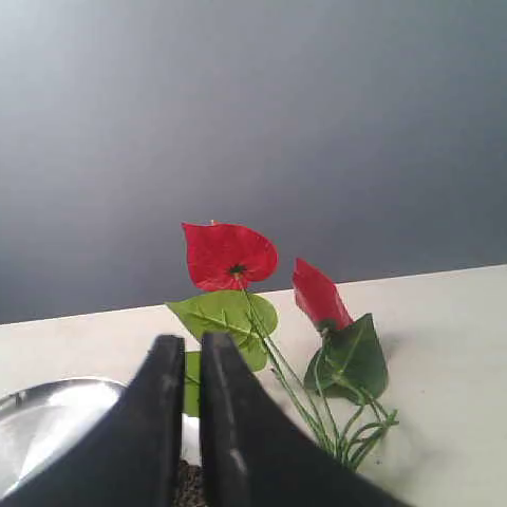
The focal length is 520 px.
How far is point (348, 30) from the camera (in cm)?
85.1
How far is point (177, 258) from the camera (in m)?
1.06
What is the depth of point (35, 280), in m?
1.16
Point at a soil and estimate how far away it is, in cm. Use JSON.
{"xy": [193, 485], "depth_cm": 33.0}
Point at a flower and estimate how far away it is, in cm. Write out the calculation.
Location: (229, 254)
Edge pixels: (187, 257), (277, 254)
Span in pixels = sqrt((277 - 187)^2 + (257 - 254)^2) = 90 px
Physical span ≈ 9.4 cm
Depth = focal length * physical span / span in pixels = 520 * 9.4 / 90 = 54.3 cm
